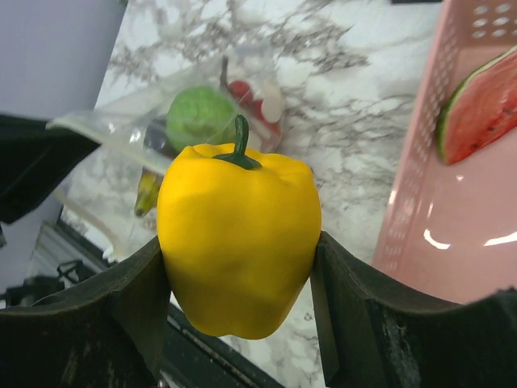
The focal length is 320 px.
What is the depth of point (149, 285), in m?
0.10
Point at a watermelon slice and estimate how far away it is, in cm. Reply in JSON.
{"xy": [478, 115], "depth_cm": 27.0}
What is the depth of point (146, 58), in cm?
58.8
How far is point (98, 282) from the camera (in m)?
0.09
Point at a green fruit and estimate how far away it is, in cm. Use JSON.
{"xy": [202, 113], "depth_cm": 28.1}
